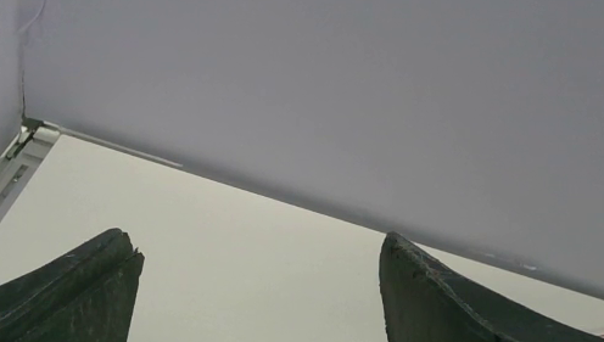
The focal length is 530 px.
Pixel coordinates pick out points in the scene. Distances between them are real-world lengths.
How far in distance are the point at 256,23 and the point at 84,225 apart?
28.6 cm

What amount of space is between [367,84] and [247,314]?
276mm

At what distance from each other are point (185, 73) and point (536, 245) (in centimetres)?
49.6

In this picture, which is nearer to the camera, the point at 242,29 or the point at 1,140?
the point at 242,29

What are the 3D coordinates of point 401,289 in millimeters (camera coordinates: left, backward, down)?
(-22, -121, 27)

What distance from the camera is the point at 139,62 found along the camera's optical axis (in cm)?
58.4

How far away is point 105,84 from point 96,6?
99 millimetres

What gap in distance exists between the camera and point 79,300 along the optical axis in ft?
0.341

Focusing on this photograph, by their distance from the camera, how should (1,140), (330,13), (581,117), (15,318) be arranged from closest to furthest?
(15,318) < (330,13) < (581,117) < (1,140)

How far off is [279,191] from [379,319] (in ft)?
0.669

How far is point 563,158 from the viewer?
60.6 centimetres

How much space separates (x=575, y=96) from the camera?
1.810 feet

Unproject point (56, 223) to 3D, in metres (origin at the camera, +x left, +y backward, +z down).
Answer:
(0.268, -0.558, 0.057)

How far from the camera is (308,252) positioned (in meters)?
0.638

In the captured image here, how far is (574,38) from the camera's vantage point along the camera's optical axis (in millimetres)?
510

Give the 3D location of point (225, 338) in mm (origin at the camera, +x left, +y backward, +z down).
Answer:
(78, -529, 170)

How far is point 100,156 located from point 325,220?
29.4 centimetres

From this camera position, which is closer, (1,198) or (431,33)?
(431,33)

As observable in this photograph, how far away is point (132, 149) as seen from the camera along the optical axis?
2.199ft

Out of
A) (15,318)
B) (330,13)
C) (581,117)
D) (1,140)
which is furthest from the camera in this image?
(1,140)

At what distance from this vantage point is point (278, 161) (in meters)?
0.657

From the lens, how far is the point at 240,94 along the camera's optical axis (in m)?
0.597
